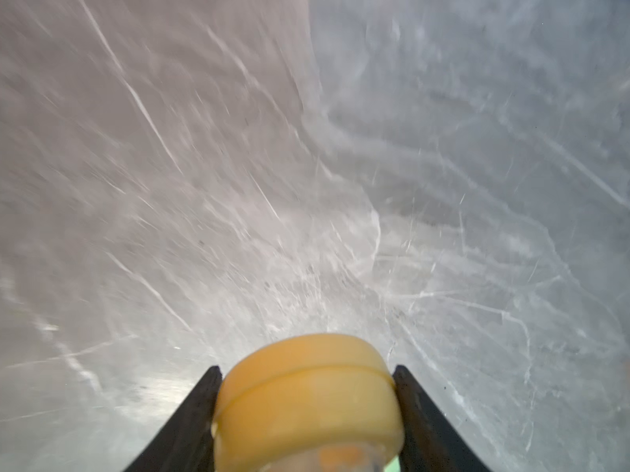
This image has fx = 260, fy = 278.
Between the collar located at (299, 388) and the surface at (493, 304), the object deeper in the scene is the surface at (493, 304).
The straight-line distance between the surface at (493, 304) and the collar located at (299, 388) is thirty-one centimetres.
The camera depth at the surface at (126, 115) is thirty-one centimetres.
